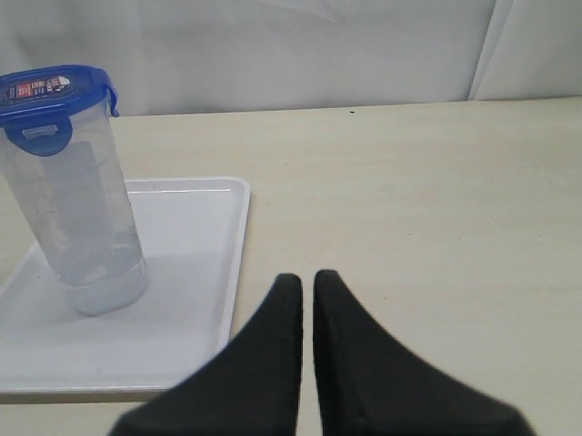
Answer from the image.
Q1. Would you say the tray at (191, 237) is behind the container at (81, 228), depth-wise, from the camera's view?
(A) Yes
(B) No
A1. A

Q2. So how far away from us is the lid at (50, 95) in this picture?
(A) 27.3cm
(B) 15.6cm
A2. A

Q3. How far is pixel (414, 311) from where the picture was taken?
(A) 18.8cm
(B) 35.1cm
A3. B

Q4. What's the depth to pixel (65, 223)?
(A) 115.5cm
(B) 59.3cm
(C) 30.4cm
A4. C

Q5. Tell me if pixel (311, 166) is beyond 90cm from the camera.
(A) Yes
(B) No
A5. B

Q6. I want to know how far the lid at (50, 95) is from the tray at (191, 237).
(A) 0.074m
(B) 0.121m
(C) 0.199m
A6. C

